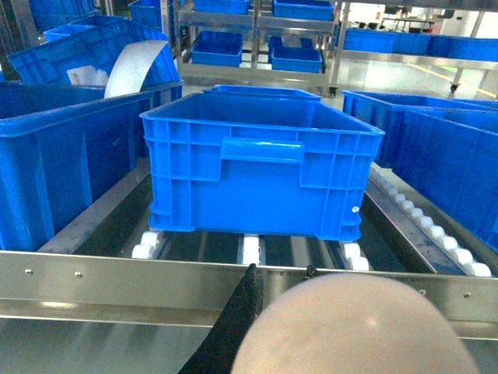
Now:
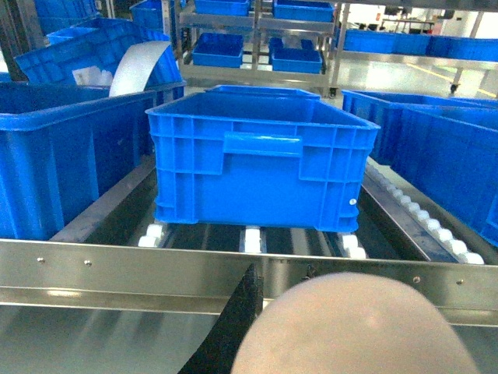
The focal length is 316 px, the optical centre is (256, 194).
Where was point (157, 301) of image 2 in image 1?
[151, 314]
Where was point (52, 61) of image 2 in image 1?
[46, 60]
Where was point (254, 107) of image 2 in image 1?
[253, 108]
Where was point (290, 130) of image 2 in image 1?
[291, 136]
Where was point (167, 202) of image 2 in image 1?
[163, 209]
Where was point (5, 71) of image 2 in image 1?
[0, 69]
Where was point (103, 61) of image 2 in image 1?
[99, 61]
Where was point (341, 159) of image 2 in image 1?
[344, 165]
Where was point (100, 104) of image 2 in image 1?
[94, 106]
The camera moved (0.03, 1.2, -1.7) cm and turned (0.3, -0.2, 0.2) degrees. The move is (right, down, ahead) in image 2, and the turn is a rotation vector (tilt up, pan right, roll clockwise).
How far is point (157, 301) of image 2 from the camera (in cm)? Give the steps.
Match in image 1: (151, 314)
Lens distortion: small
Corrected for the turn = (151, 314) rotated by (-0.3, 0.2, -0.2) degrees = (152, 316)
Disparity in y = 316 - 301 = 15 px
Pixels from centre = 316 - 194 = 122 px
Depth = (focal length × move down - pixels from centre × move ahead) / disparity = (316 × 1.2 - 122 × (-1.7)) / 15 = (379.2 - (-207.4)) / 15 = 586.6 / 15 = 39.1 cm
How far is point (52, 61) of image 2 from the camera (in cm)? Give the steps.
Match in image 1: (46, 60)
Lens distortion: small
Corrected for the turn = (46, 60) rotated by (-0.3, 0.2, -0.2) degrees = (48, 63)
Disparity in x = 48 - 52 = -4 px, too small to triangulate
Depth by eye ≈ 76.6 cm
